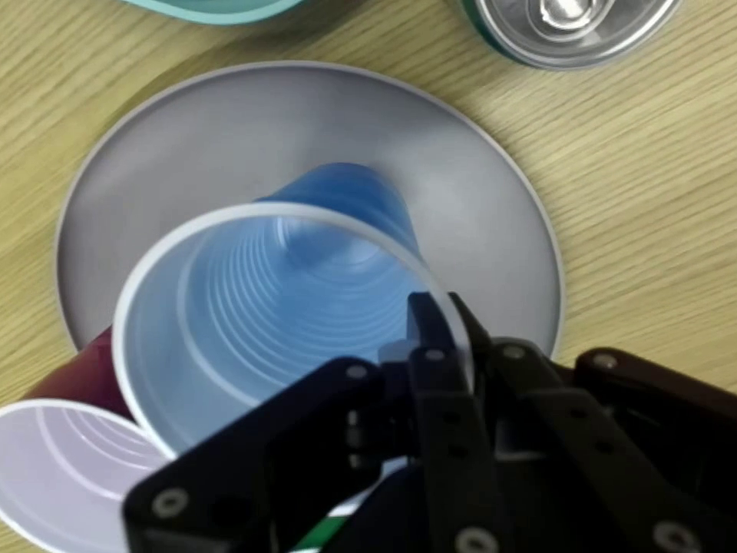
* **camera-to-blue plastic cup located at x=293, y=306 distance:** 23 centimetres.
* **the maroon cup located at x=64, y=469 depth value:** 24 centimetres.
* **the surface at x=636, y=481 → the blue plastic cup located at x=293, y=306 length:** 16 centimetres.
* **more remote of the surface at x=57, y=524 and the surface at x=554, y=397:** The surface at x=57, y=524.
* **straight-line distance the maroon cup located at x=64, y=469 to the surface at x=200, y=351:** 11 centimetres.
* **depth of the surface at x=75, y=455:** 24 centimetres.
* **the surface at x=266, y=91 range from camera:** 25 centimetres.
